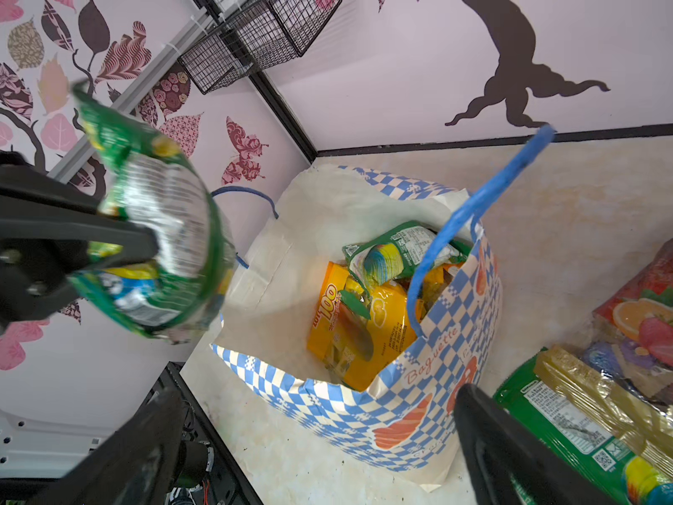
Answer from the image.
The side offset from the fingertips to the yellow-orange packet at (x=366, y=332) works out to 6.3cm right.
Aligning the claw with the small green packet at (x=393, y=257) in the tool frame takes 9.1cm right and 8.7cm down.
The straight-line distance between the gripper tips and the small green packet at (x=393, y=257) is 27.9cm.
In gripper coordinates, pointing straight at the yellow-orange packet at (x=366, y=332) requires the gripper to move down.
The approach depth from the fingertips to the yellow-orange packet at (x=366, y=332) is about 23.2cm.
